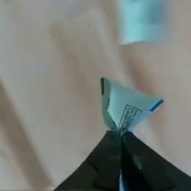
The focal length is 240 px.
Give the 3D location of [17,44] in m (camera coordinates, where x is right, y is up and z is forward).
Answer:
(-0.056, 0.036, 0.174)

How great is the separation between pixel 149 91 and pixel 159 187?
0.418ft

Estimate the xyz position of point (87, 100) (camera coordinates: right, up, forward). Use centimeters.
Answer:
(-0.6, -0.4, 18.2)

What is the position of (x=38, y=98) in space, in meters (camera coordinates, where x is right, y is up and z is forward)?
(-0.042, -0.002, 0.181)

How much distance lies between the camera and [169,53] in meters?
0.178

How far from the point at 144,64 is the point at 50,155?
10.0 centimetres

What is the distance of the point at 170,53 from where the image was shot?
0.178 meters

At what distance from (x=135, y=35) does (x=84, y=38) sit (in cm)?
3.6

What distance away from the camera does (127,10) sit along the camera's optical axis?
17.2 cm

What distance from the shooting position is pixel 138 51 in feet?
0.581

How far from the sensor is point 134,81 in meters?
0.180

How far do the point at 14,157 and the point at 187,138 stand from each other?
0.138 metres

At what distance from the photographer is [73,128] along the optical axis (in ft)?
0.607

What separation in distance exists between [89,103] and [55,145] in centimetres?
4.2

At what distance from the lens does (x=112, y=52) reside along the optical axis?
0.177 m

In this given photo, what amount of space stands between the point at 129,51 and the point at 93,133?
68 mm

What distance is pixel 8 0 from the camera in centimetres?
16.9

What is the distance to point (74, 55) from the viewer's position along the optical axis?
176 mm
